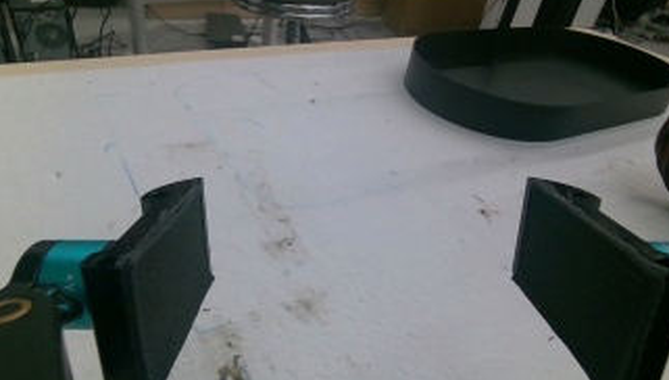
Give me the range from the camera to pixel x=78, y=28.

1977 millimetres

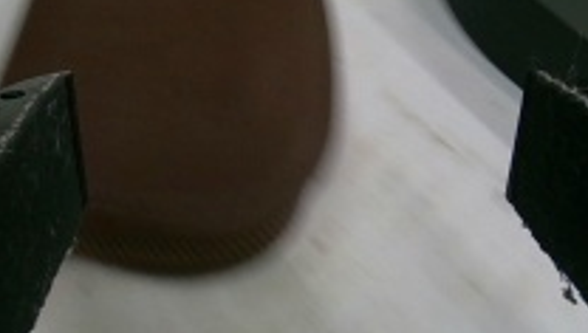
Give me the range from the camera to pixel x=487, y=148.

192 millimetres

